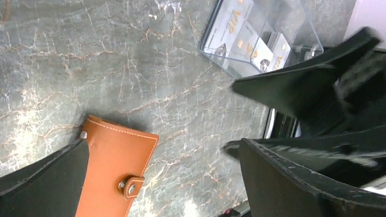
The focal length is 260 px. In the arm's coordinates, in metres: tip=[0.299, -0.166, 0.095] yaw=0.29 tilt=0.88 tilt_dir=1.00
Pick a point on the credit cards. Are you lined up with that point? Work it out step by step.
Credit cards: at (236, 16)
Where the gripper would land if lowered straight down: (89, 107)
Gap right in the picture: about 0.194 m
Gap up in the picture: about 0.069 m
Picture right, in the arm's axes = (cos(yaw), sin(yaw)) = (cos(0.29), sin(0.29)) = (0.958, 0.286)
Picture up, in the arm's axes = (-sin(yaw), cos(yaw)) = (-0.286, 0.958)
Move = gap right * picture right + gap up * picture up = 0.194 * (0.958, 0.286) + 0.069 * (-0.286, 0.958) = (0.166, 0.122) m
Goal = tip + move = (0.299, -0.166) + (0.166, 0.122) = (0.465, -0.044) m
Distance to move = sqrt(0.166^2 + 0.122^2) = 0.206 m
Lined up (within 0.02 m)? 0.206 >= 0.02, so no
